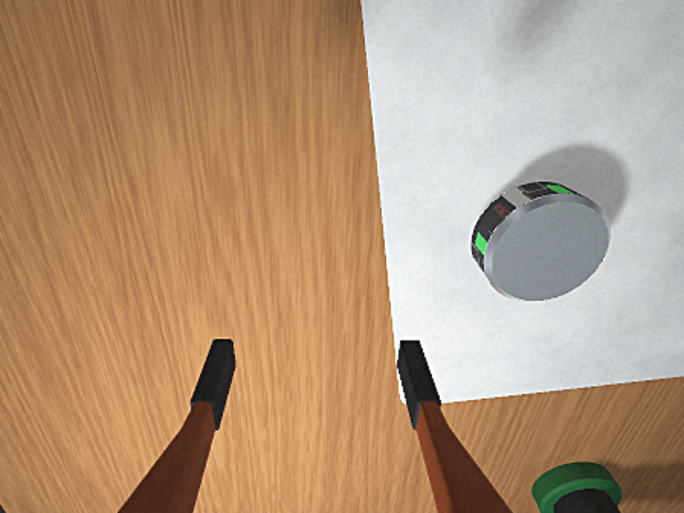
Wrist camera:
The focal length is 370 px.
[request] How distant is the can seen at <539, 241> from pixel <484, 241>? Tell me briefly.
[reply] ~3.4 cm
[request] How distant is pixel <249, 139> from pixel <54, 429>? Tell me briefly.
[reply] ~38.2 cm
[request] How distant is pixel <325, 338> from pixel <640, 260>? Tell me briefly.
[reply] ~26.4 cm
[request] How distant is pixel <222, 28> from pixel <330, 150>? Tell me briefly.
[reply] ~9.8 cm
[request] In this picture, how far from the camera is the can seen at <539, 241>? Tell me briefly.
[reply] Depth: 25.8 cm.
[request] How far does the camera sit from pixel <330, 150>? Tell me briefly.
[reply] 25.8 cm from the camera.
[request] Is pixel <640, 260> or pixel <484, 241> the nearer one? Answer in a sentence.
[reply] Pixel <484, 241> is closest.
